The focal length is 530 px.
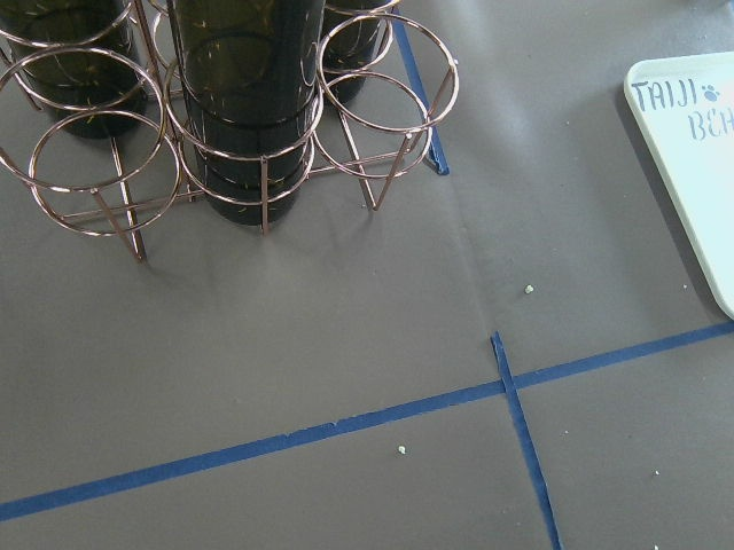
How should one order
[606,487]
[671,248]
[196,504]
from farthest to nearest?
[671,248], [606,487], [196,504]

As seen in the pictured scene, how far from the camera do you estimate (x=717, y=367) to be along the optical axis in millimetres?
438

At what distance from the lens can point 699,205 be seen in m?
0.484

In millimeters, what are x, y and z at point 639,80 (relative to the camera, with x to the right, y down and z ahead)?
(262, -191, 513)

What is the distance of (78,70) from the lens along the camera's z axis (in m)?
0.328

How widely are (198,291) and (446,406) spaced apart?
19.4cm

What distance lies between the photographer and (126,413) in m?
0.342

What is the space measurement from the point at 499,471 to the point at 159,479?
0.228 metres

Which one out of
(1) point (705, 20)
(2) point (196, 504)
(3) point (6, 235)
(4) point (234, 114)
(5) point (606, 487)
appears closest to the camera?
(4) point (234, 114)

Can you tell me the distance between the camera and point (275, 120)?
28.8 cm

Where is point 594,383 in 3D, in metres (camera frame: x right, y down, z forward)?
(0.176, 0.081, 0.413)

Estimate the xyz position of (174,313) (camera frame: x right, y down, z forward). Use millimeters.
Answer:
(-132, 24, 366)

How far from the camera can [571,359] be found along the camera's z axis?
41.5 centimetres

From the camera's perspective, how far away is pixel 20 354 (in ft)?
1.115

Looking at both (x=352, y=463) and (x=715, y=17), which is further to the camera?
(x=715, y=17)

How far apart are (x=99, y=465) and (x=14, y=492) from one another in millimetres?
48

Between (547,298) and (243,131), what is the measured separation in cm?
26.9

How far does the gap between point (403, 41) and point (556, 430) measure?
13.78 inches

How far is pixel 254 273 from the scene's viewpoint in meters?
0.385

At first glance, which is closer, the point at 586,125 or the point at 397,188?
the point at 397,188

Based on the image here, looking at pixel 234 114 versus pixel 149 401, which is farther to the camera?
pixel 149 401

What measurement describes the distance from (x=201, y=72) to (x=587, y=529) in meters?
0.385

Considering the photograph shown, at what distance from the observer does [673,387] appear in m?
0.425
